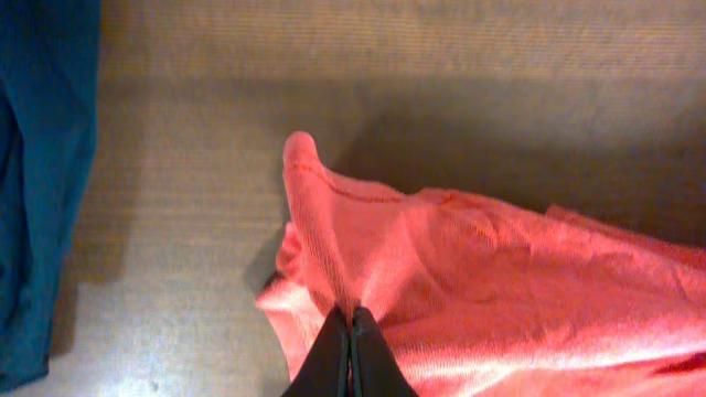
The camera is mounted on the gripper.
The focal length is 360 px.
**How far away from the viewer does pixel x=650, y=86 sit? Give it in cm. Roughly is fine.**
22 centimetres.

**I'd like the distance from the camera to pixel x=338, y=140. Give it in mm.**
216 millimetres.

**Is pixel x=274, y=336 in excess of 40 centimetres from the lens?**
No.

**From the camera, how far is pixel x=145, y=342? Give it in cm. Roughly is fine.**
23 centimetres.

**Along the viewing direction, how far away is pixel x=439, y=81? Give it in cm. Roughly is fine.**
21 centimetres.

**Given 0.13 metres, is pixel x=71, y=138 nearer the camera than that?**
No.

